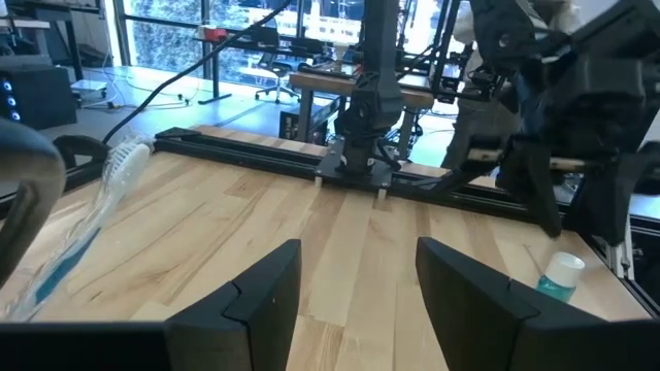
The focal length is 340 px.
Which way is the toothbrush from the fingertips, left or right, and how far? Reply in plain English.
Around 12.9 cm left.

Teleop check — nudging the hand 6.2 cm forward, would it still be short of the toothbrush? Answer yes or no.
Yes

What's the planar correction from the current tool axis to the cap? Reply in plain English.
Correction is 17.8 cm right and 10.1 cm down.

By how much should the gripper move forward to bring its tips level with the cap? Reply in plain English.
Close to 13.5 cm.

